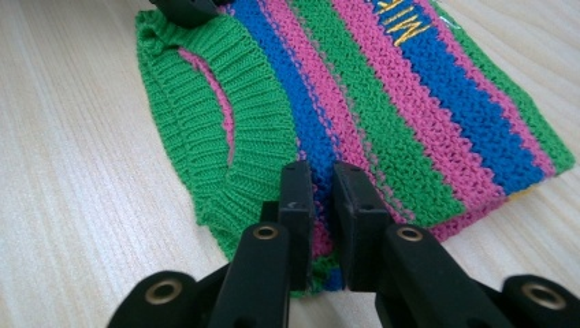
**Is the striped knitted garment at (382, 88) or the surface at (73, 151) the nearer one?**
the striped knitted garment at (382, 88)

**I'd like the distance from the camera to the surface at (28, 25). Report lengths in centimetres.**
15.3 cm

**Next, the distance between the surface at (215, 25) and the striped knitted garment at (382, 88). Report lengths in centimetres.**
7.4 cm

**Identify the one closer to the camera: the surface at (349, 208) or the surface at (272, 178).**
the surface at (349, 208)

